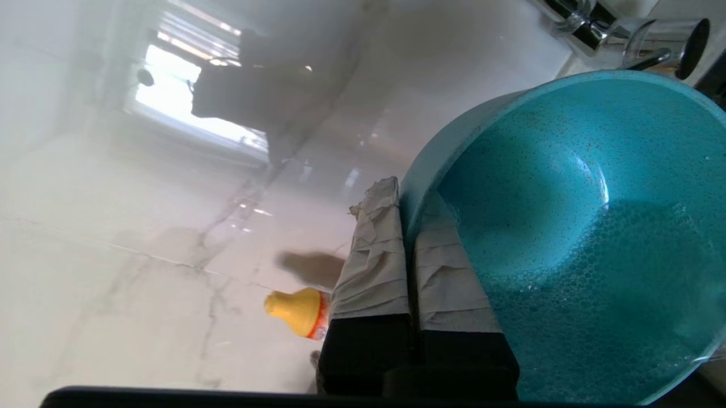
Nearer to camera: the spot at pixel (421, 23), or the spot at pixel (188, 253)?
=> spot at pixel (421, 23)
Report the depth difference of the spot at pixel (403, 128) with respect to the spot at pixel (229, 35). Give it in centimeters. Just the number.
=> 8.2
Give the 3D distance separating the spot at pixel (229, 35) and the spot at pixel (188, 253). Give it in centimeters. Just the number.
=> 26.5
Report the depth value at the spot at pixel (295, 246). Give it in centimeters. Just the number.
=> 48.9
At what distance from the camera does the spot at pixel (494, 17) appear? Give it in centimeters. Just the number.
=> 36.2
